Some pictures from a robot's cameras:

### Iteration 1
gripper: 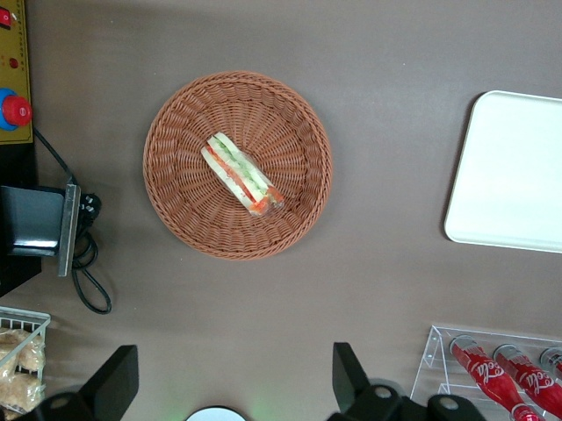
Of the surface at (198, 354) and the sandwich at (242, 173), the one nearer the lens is the sandwich at (242, 173).
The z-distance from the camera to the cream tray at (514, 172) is 0.60 m.

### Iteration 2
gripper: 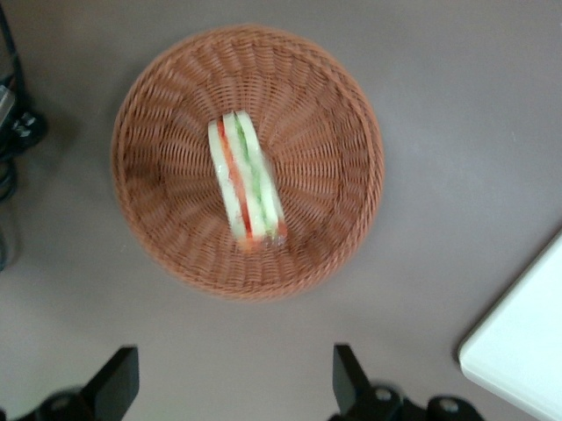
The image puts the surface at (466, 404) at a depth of 0.10 m.

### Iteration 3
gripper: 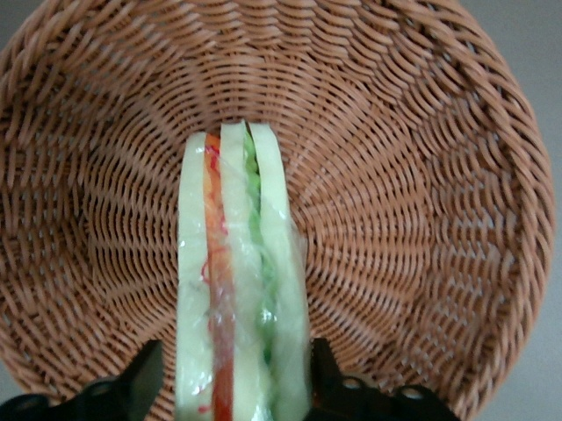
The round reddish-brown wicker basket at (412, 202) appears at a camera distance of 0.21 m.
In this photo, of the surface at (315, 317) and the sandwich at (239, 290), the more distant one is the surface at (315, 317).
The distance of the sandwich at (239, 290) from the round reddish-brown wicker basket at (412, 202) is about 0.13 m.
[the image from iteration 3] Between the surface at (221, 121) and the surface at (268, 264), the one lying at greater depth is the surface at (221, 121).
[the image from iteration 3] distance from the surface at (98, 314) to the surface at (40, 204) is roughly 0.08 m
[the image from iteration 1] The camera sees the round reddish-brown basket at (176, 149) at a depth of 0.56 m.
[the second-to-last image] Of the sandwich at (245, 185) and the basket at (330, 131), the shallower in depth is the sandwich.
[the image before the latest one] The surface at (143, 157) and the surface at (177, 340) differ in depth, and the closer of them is the surface at (143, 157).
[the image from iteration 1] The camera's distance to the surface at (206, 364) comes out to 0.66 m.
